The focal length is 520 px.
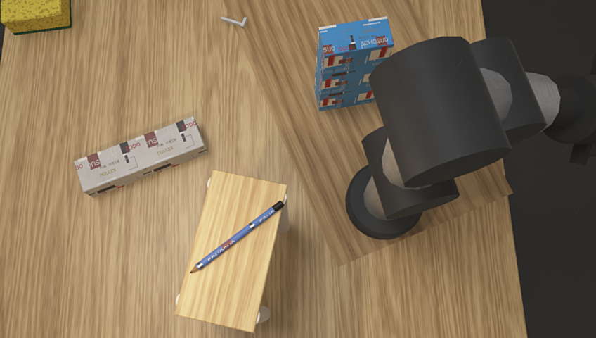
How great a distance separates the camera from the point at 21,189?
0.751 m

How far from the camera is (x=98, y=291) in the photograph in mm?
713

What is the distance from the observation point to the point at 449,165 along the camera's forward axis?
0.366 m

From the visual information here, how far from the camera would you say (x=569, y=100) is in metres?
0.540

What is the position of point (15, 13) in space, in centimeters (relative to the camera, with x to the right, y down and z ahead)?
(-42.4, -23.4, 78.0)

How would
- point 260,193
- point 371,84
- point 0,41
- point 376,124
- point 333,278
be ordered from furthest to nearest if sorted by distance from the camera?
point 0,41
point 376,124
point 333,278
point 260,193
point 371,84

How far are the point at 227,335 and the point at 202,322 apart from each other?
0.038 meters

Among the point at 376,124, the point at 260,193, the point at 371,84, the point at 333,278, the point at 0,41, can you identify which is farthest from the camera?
the point at 0,41

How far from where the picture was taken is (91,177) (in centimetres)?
71.5

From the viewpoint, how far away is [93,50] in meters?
0.809

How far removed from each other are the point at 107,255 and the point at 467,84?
0.559 m

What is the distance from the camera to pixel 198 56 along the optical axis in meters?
0.806

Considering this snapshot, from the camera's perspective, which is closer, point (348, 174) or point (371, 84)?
point (371, 84)

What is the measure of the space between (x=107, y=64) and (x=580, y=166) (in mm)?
1253

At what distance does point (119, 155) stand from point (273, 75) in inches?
10.12

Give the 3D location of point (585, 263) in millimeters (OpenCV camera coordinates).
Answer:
(754, 246, 1362)

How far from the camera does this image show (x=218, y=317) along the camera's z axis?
510mm

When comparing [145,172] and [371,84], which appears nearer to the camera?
[371,84]

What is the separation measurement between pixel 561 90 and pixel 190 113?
499 millimetres

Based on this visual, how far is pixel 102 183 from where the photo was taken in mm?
713

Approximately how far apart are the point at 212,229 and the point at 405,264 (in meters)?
0.312

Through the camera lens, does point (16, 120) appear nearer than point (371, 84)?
No

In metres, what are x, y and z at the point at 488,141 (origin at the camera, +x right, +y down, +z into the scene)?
(0.130, -0.018, 0.352)
